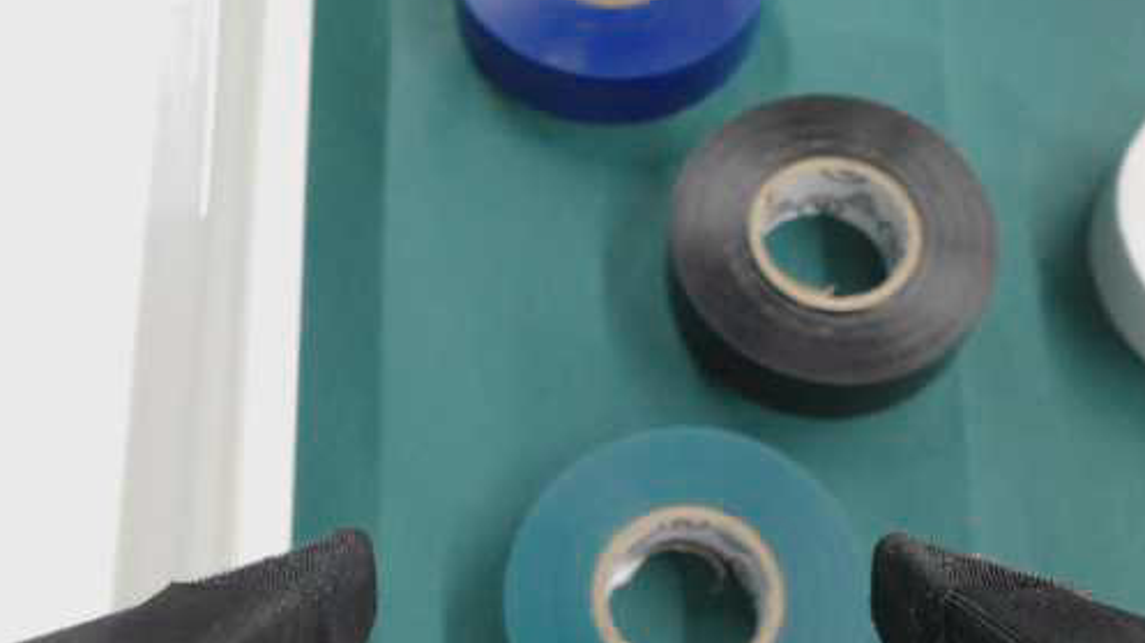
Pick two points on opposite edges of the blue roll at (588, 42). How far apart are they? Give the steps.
Physical size ≈ 6.5 cm
Opposite edges: (466, 42), (749, 42)
Size in pixels = 749 - 466 = 283 px
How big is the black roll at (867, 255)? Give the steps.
Physical size ≈ 6.9 cm
Opposite edges: (671, 255), (996, 255)
Size in pixels = 996 - 671 = 325 px
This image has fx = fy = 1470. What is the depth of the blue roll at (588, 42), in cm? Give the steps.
Distance from the camera = focal length × physical size / size in pixels = 1470 × 6.5 / 283 = 33.8 cm
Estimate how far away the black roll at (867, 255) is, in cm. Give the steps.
Distance from the camera = focal length × physical size / size in pixels = 1470 × 6.9 / 325 = 31.2 cm
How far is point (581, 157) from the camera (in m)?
0.336
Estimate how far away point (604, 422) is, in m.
0.314
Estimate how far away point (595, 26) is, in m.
0.328
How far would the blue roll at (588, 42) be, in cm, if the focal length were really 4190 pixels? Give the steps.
Distance from the camera = focal length × physical size / size in pixels = 4190 × 6.5 / 283 = 96.2 cm
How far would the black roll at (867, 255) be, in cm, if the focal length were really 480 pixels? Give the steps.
Distance from the camera = focal length × physical size / size in pixels = 480 × 6.9 / 325 = 10.2 cm
